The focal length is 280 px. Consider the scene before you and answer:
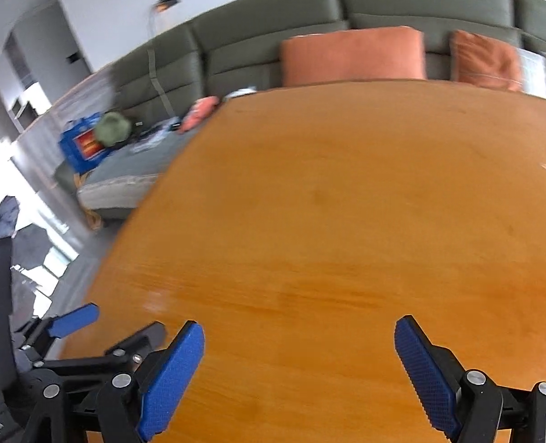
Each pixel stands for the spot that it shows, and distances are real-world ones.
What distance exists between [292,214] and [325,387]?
0.530 ft

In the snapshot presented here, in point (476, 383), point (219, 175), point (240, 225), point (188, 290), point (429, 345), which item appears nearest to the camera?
point (476, 383)

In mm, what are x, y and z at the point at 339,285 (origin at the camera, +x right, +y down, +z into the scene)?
(51, 49, 206)

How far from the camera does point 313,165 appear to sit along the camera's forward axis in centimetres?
31.6

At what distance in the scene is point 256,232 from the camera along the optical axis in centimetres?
26.9

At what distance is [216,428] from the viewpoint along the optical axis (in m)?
0.157

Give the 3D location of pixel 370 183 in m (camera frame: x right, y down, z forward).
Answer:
(0.099, -0.041, 0.271)

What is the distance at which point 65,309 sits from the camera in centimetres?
136.0

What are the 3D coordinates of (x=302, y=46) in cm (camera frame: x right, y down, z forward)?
(9.6, -69.1, 92.4)

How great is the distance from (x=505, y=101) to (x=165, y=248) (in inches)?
22.68

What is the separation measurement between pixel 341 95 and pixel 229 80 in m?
0.964

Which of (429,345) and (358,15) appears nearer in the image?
(429,345)

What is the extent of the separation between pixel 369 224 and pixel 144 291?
23.2 cm

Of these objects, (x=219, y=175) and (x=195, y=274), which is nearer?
(x=195, y=274)

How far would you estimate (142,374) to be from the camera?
0.073 m

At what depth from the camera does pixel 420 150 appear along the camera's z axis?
28.5 centimetres

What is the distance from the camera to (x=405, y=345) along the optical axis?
0.090 m

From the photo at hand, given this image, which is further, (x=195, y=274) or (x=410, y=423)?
(x=195, y=274)

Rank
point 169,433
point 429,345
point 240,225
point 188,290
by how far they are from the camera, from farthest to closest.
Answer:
point 240,225 > point 188,290 > point 169,433 > point 429,345

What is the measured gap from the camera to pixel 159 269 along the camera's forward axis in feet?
0.903

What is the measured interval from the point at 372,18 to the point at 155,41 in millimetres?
1186

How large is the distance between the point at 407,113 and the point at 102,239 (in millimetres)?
1940

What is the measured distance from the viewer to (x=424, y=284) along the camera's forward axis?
185 millimetres
